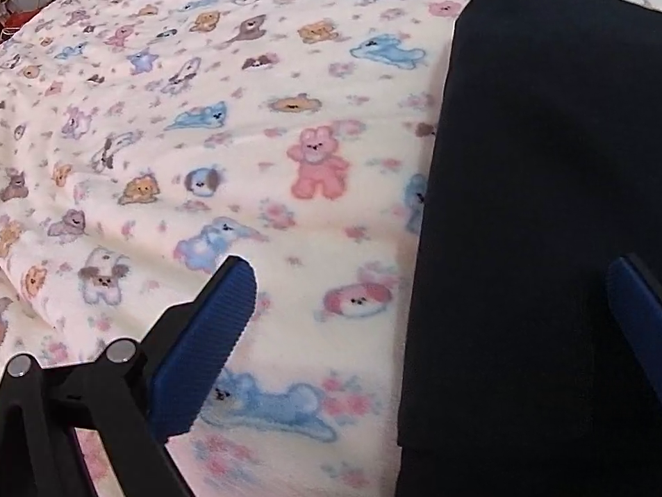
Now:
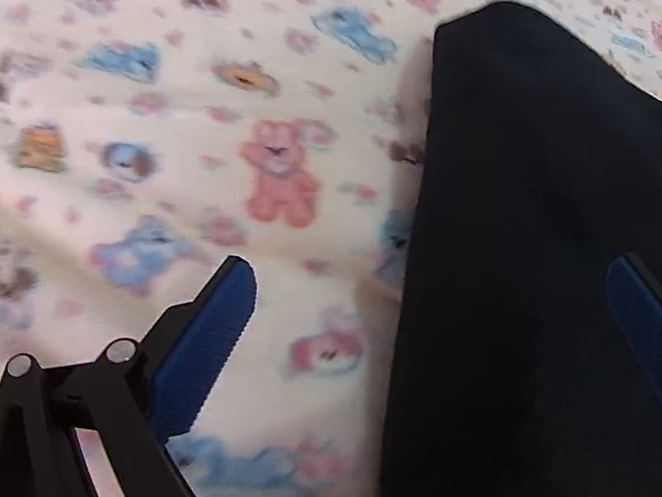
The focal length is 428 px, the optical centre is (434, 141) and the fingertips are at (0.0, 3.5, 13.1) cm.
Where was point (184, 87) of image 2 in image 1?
[246, 122]
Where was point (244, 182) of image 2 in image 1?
[289, 174]
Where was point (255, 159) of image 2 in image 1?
[297, 156]
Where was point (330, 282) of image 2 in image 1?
[360, 239]
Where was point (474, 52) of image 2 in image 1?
[474, 28]
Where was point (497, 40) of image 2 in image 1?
[496, 10]
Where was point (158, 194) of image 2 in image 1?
[227, 201]
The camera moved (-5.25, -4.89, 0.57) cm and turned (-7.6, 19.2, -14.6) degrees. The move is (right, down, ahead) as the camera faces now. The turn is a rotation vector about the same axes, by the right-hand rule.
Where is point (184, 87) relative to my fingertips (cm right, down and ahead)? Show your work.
Same point in image 1: (246, 122)
Lens distortion: too large to triangulate
Estimated depth ≈ 17.3 cm
Right of the camera ≈ -11.6 cm
Down from the camera ≈ -2.5 cm
From the fingertips = (right, down, depth) - fingertips = (-11.6, -2.5, 17.3) - (0.0, 3.5, 13.1) = (-11.6, -6.0, 4.2) cm
If I closed now, would that point be between the fingertips? no
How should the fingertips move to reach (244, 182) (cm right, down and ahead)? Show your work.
Same point in image 1: (289, 174)
Lens distortion: large, but it has little effect on this depth
With the camera's turn undone = (289, 174) rotated by (7.6, -19.2, 14.6) degrees = (104, 52)
Shift in x = 104 - 244 = -140 px
Pixels from centre = 104 - 434 = -330 px
Depth = (focal length × move right - pixels from centre × move ahead) / shift = (428 × (-5.25) - (-330) × 0.57) / (-140) = (-2247 - (-188.1)) / (-140) = -2058.9 / (-140) = 14.7 cm
Right of the camera ≈ -7.0 cm
Down from the camera ≈ 1.5 cm
From the fingertips = (right, down, depth) - fingertips = (-7.0, 1.5, 14.7) - (0.0, 3.5, 13.1) = (-7.0, -2.0, 1.6) cm
If I closed now, would that point be between the fingertips? no
